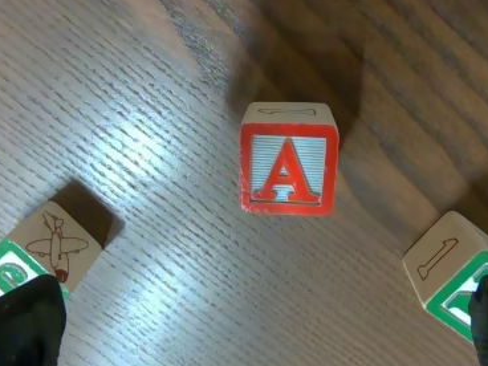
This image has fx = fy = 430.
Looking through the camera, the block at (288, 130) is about 13 centimetres away.
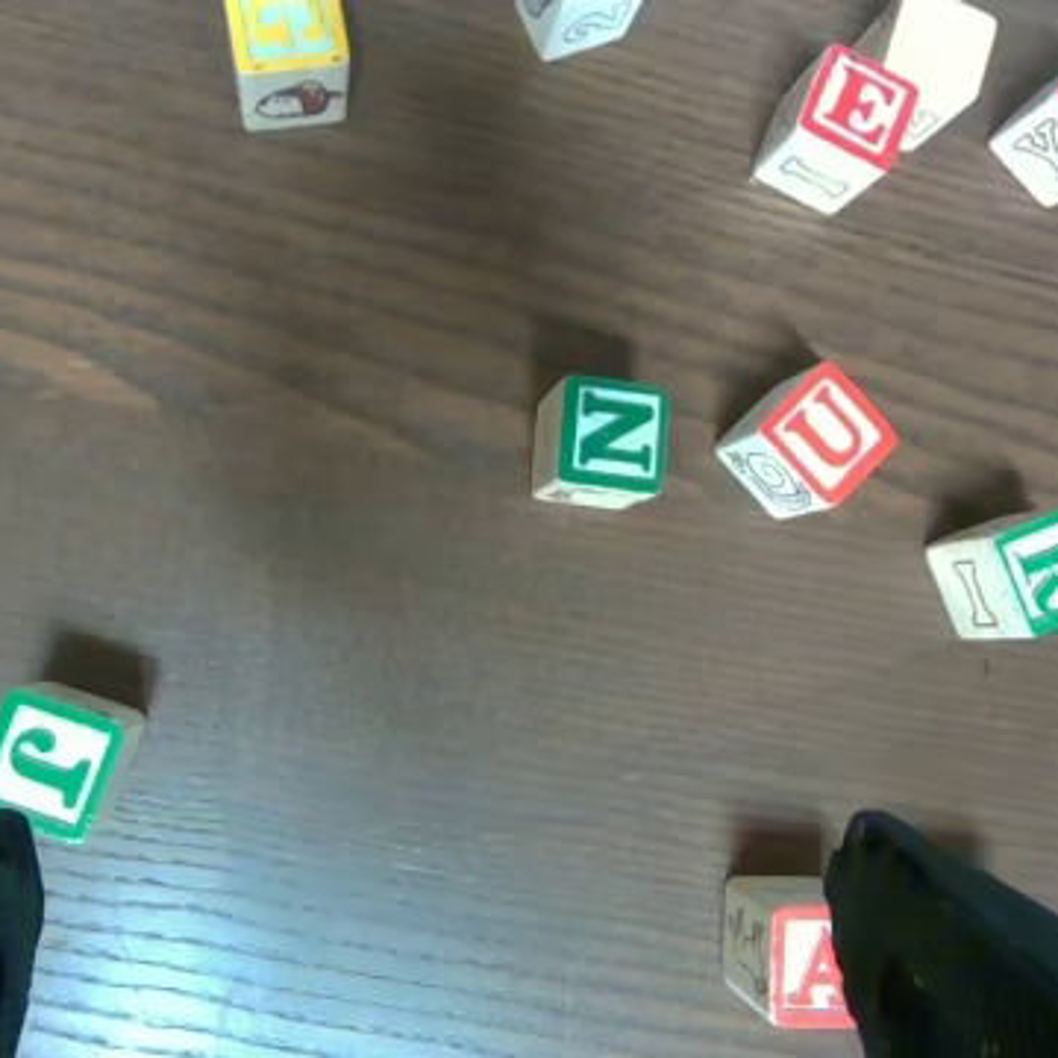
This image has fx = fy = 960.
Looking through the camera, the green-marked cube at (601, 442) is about 25 centimetres away.
